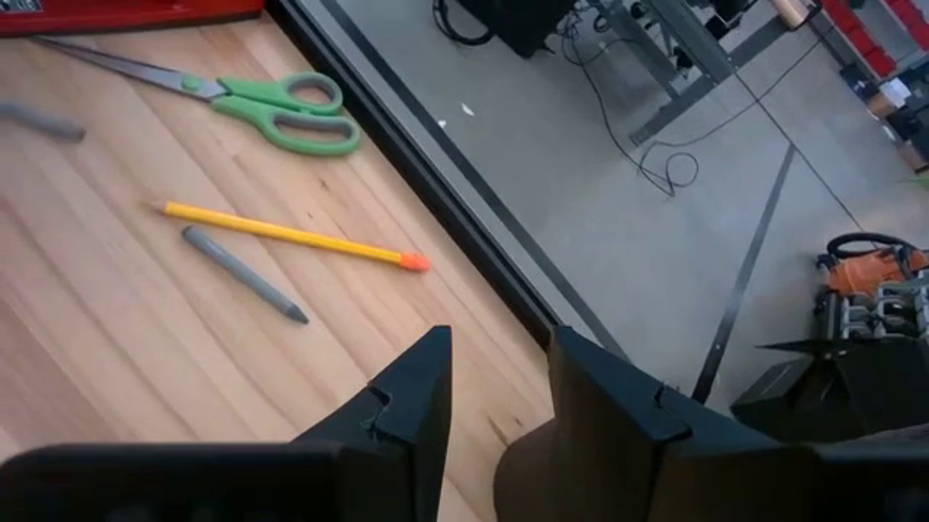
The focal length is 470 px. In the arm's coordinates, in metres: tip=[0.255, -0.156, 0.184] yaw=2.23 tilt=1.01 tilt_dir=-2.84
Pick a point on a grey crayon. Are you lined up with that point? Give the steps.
Grey crayon: pixel (195, 237)
Going straight down, the gripper lands at: (304, 465)
Offset right in the image: about -0.087 m
Offset up in the image: about 0.117 m
Image right, in the arm's axes = (cos(yaw), sin(yaw)) = (cos(2.23), sin(2.23)) = (-0.612, 0.790)
Image up, in the arm's axes = (-sin(yaw), cos(yaw)) = (-0.790, -0.612)
Move = offset right * image right + offset up * image up = -0.087 * (-0.612, 0.790) + 0.117 * (-0.790, -0.612) = (-0.039, -0.140) m
New position = tip + move = (0.255, -0.156) + (-0.039, -0.140) = (0.216, -0.296) m
Length of the move = sqrt((-0.039)^2 + (-0.140)^2) = 0.145 m
Lined up (within 0.02 m)? 0.145 >= 0.02, so no
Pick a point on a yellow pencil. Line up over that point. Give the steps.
Yellow pencil: pixel (414, 261)
Going straight down, the gripper lands at: (304, 465)
Offset right in the image: about 0.052 m
Offset up in the image: about 0.143 m
Image right, in the arm's axes = (cos(yaw), sin(yaw)) = (cos(2.23), sin(2.23)) = (-0.612, 0.790)
Image up, in the arm's axes = (-sin(yaw), cos(yaw)) = (-0.790, -0.612)
Move = offset right * image right + offset up * image up = 0.052 * (-0.612, 0.790) + 0.143 * (-0.790, -0.612) = (-0.145, -0.046) m
New position = tip + move = (0.255, -0.156) + (-0.145, -0.046) = (0.110, -0.202) m
Length of the move = sqrt((-0.145)^2 + (-0.046)^2) = 0.152 m
Already lined up (within 0.02 m)? 0.152 >= 0.02, so no
